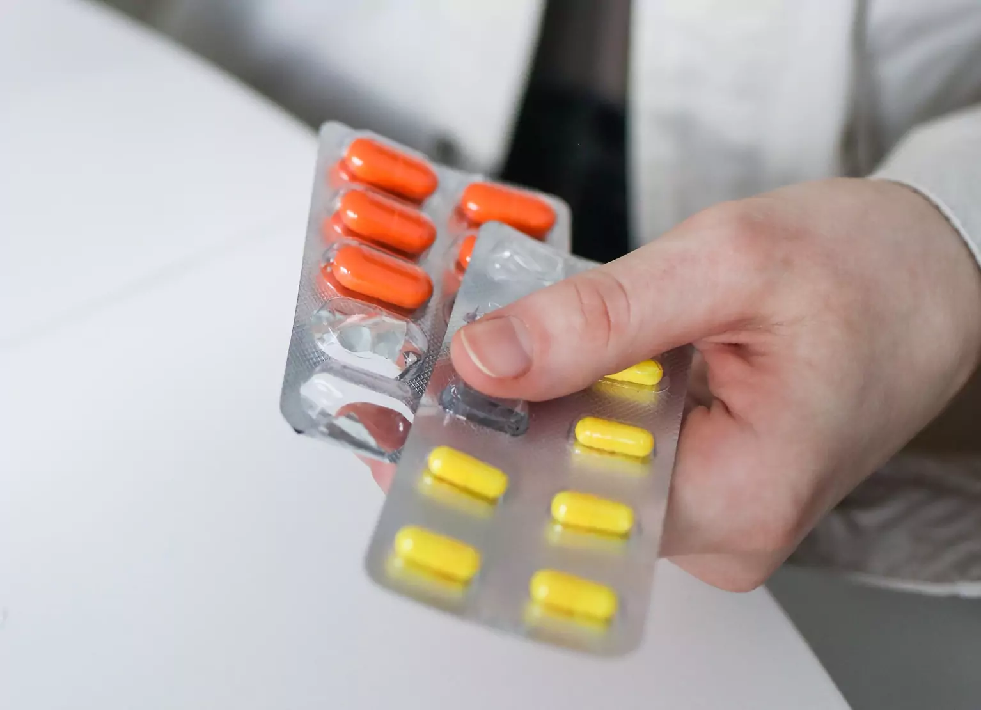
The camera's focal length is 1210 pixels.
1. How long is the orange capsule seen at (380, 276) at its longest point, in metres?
0.023 metres
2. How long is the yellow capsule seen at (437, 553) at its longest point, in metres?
0.016 metres
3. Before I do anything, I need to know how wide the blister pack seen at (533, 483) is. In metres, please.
0.052 metres
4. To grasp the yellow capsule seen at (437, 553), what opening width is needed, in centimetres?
0.7 centimetres
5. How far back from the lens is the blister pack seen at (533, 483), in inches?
9.3 inches
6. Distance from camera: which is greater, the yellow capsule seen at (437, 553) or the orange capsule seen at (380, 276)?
the orange capsule
